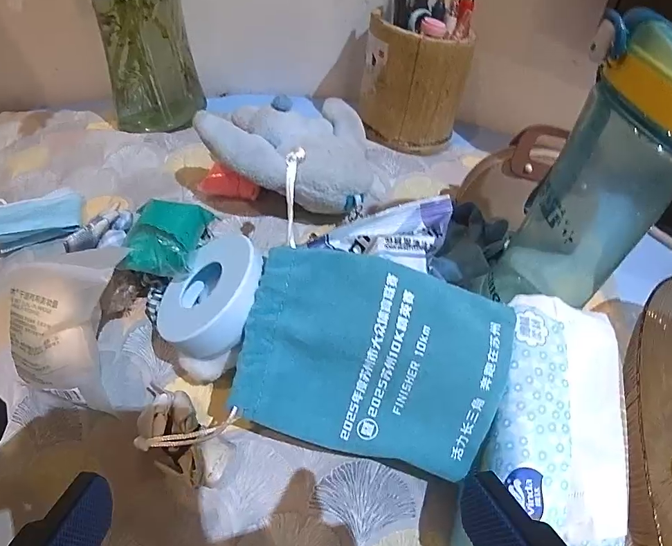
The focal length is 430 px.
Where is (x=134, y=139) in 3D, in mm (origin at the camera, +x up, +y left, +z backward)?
(136, 188, -365)

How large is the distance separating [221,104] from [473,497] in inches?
16.77

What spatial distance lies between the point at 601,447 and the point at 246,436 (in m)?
0.19

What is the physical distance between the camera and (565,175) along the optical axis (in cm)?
20.3

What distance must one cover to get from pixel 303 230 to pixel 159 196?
0.12 metres

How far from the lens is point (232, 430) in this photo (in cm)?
21.3

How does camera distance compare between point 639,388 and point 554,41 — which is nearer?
point 639,388

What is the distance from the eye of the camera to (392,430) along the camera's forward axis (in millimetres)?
191

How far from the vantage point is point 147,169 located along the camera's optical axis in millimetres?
337

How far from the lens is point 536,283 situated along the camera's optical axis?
0.24 m

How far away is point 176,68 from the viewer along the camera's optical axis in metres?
0.37

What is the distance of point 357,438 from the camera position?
0.629ft

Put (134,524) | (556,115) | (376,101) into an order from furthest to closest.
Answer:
1. (556,115)
2. (376,101)
3. (134,524)

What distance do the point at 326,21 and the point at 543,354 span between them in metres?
0.39

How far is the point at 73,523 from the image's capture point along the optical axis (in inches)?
2.65

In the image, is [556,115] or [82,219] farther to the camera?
[556,115]

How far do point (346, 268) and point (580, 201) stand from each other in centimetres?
13.1

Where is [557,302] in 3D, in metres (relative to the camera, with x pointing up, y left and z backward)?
(-0.012, -0.125, -0.216)

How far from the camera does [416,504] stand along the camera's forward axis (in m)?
0.20

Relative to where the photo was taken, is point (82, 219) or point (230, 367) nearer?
point (230, 367)

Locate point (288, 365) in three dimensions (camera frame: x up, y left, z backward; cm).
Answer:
(-4.2, 2.1, -19.0)

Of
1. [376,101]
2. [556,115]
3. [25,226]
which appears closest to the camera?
[25,226]

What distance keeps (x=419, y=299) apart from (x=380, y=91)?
0.25 meters
